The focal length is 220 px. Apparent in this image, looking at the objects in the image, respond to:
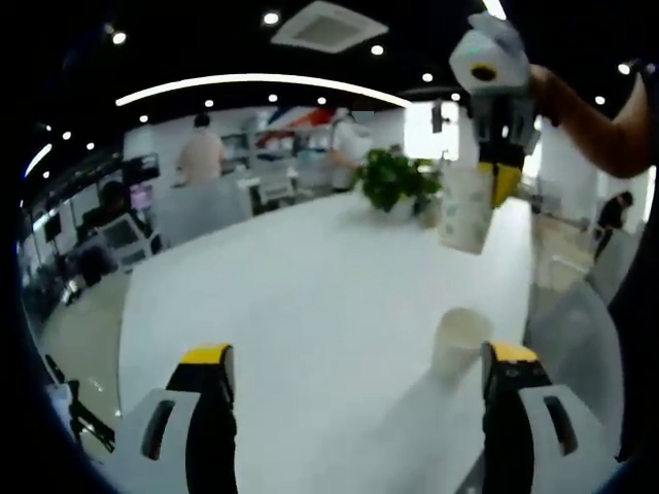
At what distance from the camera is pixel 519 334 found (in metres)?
0.317

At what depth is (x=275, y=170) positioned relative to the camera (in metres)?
2.812

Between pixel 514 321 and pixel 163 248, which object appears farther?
pixel 163 248

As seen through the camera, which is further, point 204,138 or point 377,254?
point 204,138

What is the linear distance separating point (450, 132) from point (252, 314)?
600.3cm

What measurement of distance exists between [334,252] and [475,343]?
0.507 m

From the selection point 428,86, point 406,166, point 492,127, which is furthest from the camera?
point 428,86

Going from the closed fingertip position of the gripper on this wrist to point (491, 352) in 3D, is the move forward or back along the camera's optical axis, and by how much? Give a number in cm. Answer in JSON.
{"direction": "back", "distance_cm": 3.6}

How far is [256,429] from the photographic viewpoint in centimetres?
20.2

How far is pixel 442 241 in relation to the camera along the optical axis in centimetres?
22.4

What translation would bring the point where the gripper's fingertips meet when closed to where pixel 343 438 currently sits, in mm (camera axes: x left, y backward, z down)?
(8, -78, 182)

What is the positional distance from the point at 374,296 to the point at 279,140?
5525 millimetres

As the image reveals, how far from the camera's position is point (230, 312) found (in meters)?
0.424

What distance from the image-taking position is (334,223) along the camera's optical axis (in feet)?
2.990

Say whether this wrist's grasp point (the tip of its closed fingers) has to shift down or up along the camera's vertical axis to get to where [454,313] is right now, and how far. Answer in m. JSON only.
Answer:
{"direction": "down", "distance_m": 0.029}

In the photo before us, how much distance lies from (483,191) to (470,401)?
27.9 centimetres

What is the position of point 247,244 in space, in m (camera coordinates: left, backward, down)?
(0.391, -0.761, -0.034)

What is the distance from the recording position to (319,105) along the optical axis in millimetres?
5172

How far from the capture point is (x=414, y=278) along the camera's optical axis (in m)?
0.528

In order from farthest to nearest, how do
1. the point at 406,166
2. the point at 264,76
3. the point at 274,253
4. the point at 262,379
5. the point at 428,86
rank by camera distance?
1. the point at 428,86
2. the point at 264,76
3. the point at 406,166
4. the point at 274,253
5. the point at 262,379

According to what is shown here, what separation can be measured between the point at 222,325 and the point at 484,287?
606mm

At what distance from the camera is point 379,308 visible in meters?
0.438

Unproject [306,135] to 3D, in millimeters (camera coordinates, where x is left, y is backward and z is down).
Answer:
(1218, -5202, -3169)

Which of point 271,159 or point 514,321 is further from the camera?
point 271,159

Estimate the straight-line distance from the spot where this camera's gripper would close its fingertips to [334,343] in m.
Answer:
0.257

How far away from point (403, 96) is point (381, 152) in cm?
575.5

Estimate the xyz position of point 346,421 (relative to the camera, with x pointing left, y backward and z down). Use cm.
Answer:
(0.7, -22.6, 22.0)
